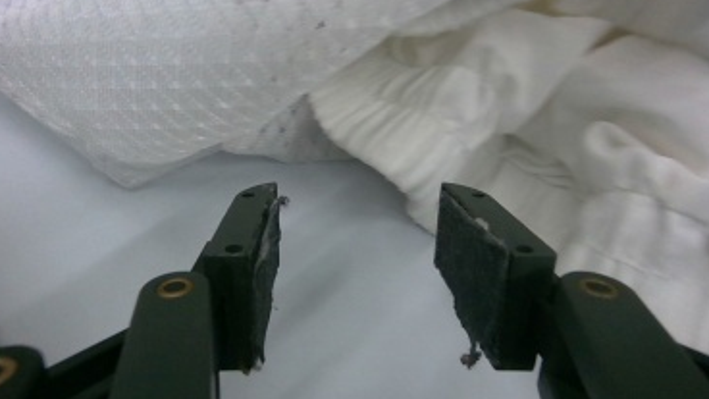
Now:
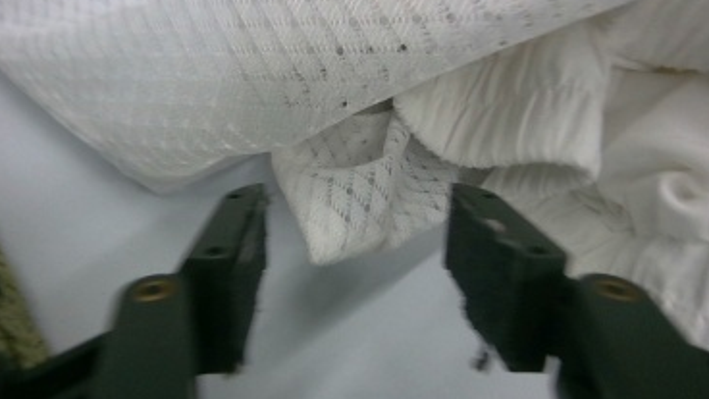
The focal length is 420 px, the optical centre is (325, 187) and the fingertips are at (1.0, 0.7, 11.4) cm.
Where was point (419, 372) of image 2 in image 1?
[408, 369]
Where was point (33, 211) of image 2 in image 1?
out of view
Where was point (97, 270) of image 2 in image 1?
[63, 282]
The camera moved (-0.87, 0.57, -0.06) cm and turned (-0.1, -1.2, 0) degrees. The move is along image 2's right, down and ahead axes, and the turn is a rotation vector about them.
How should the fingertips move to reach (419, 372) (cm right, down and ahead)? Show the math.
Match in image 1: (408, 369)
Lens distortion: small
With the camera's turn undone = (408, 369) rotated by (0.1, 1.2, 0) degrees = (417, 369)
Disparity in y = 369 - 372 = -3 px, too small to triangulate
Depth ≈ 12.9 cm
Right of the camera = (x - centre x) · depth / focal length = (419 - 325) · 12.9 / 420 = 2.9 cm
Down from the camera = (y - centre y) · depth / focal length = (372 - 187) · 12.9 / 420 = 5.7 cm
From the fingertips = (right, down, depth) - fingertips = (2.9, 5.7, 12.9) - (1.0, 0.7, 11.4) = (1.9, 5.0, 1.5) cm
Between the fingers? no
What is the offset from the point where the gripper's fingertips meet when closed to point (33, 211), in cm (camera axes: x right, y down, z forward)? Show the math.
Match in image 1: out of view, so can't triangulate
Depth ≈ 14.2 cm
Right of the camera = (x - centre x) · depth / focal length = (33 - 325) · 14.2 / 420 = -9.9 cm
Down from the camera = (y - centre y) · depth / focal length = (211 - 187) · 14.2 / 420 = 0.8 cm
From the fingertips = (right, down, depth) - fingertips = (-9.9, 0.8, 14.2) - (1.0, 0.7, 11.4) = (-10.9, 0.1, 2.8) cm
Between the fingers? no
